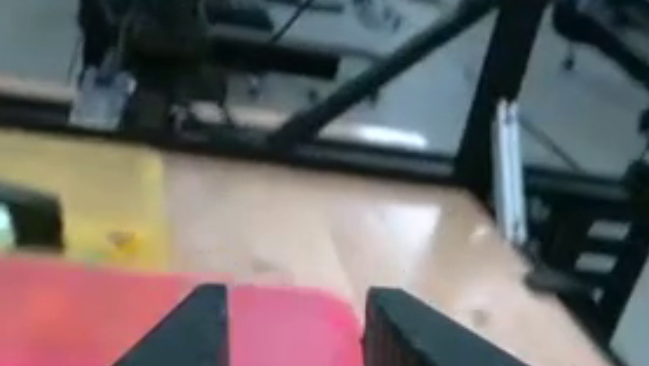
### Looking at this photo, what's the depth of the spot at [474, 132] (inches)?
around 33.5 inches

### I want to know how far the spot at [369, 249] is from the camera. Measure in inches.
around 27.1 inches

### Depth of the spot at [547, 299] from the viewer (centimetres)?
around 67.8 centimetres

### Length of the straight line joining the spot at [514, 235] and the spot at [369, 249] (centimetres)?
around 17.2 centimetres

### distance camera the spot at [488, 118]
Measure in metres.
around 0.840 metres

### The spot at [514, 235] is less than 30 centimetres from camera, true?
no

